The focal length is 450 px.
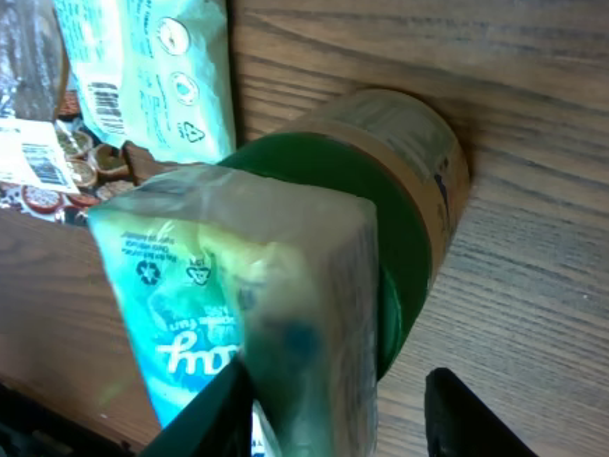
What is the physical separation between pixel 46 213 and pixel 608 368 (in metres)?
0.28

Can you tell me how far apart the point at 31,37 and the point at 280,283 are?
0.19 m

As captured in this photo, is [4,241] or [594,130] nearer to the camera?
[594,130]

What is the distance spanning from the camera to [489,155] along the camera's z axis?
15.2cm

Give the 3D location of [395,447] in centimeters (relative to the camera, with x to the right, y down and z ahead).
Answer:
(5.1, 12.0, 24.5)

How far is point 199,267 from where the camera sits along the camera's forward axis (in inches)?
3.16

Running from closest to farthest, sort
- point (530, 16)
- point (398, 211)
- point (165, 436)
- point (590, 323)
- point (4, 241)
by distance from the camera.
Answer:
point (165, 436), point (398, 211), point (530, 16), point (590, 323), point (4, 241)

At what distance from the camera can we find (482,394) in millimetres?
201

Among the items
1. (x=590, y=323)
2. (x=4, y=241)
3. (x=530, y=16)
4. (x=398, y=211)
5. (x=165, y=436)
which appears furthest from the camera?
(x=4, y=241)

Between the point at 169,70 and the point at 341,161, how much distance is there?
0.321 feet

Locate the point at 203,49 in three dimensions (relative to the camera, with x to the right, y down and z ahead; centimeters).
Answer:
(-3.5, -6.4, 16.5)

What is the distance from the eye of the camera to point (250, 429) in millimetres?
93

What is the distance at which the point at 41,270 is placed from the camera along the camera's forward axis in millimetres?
337

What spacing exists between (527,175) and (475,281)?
4.9cm

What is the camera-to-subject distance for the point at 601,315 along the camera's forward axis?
158 mm

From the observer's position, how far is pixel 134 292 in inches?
3.50

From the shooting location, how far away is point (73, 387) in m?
0.40

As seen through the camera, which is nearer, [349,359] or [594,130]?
[349,359]

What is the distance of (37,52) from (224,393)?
0.19m

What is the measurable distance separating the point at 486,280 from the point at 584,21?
96 mm

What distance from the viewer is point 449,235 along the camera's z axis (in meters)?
0.13

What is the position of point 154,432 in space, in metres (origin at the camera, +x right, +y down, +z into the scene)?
(-0.117, 0.161, 0.372)

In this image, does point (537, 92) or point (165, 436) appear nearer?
point (165, 436)
